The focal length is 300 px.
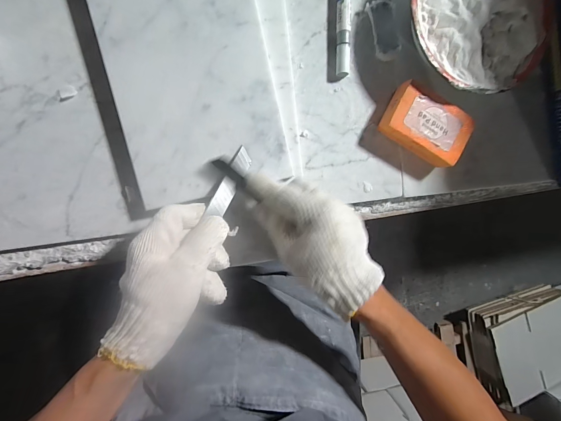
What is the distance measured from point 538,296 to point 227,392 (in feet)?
4.64

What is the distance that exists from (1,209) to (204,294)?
214 mm

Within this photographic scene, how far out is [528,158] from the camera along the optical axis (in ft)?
1.30

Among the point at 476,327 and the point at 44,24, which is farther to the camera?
the point at 476,327

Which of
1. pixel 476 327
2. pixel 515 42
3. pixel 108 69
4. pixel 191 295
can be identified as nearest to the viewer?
pixel 191 295

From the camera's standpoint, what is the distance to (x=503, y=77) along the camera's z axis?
12.53 inches

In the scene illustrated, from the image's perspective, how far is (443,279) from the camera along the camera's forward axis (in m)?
1.31

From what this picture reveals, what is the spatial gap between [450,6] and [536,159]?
23.8 cm

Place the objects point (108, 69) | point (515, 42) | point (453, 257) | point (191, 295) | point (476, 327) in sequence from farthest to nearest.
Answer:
point (453, 257), point (476, 327), point (515, 42), point (108, 69), point (191, 295)

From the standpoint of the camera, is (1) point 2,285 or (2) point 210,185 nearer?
(2) point 210,185

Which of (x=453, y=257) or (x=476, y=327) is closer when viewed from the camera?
(x=476, y=327)

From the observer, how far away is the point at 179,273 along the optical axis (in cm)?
23.7

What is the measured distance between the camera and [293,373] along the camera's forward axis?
0.29 metres

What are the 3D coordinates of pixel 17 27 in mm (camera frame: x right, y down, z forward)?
(-244, -170, 277)

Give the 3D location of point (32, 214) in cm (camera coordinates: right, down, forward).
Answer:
(-23.9, 0.4, 28.8)

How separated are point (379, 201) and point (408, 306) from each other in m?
1.05

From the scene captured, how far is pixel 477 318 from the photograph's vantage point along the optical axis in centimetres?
116.7

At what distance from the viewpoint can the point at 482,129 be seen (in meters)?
0.37

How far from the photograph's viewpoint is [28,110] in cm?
28.2

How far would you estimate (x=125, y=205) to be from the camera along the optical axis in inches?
11.97

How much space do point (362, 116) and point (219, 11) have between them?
0.18 meters

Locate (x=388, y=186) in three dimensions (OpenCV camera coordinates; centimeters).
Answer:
(12.8, -2.9, 35.5)

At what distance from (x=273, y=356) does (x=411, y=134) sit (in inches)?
10.67
